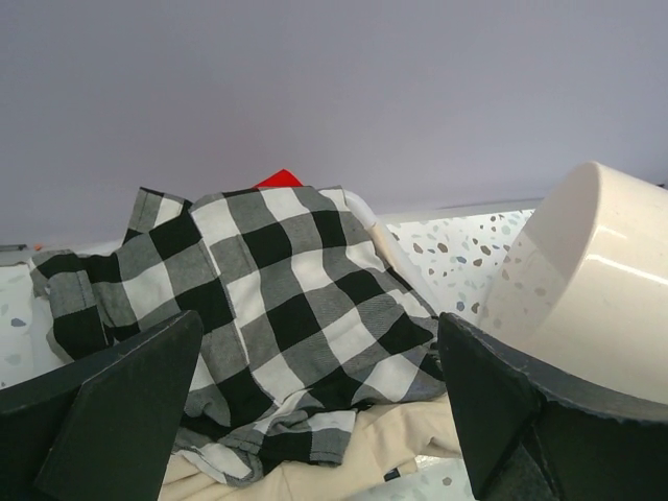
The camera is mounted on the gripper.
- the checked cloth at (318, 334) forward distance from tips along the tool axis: 4.1in
